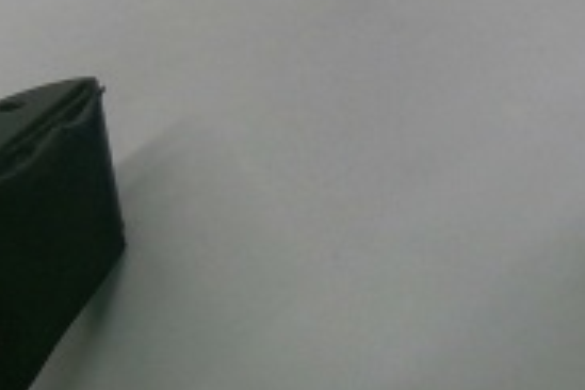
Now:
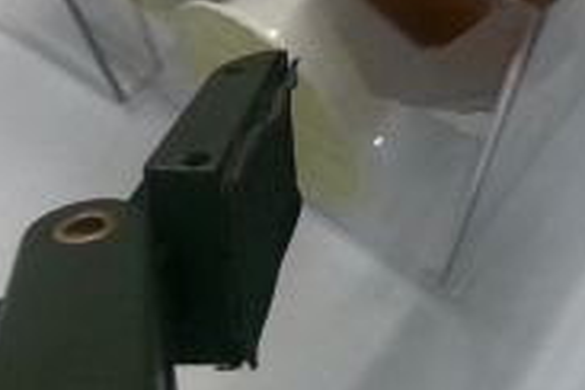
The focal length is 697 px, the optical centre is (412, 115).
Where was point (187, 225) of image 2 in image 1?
on the gripper
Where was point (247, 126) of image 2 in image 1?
on the gripper
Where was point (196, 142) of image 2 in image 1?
on the gripper
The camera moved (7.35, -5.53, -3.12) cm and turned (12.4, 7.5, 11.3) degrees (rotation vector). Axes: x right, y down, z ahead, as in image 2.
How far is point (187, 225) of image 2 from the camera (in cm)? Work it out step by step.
Same point in image 1: it moves with the camera, so can't triangulate
Depth: about 7.2 cm
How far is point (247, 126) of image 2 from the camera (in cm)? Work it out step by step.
Same point in image 1: it moves with the camera, so can't triangulate
Depth: about 8.2 cm
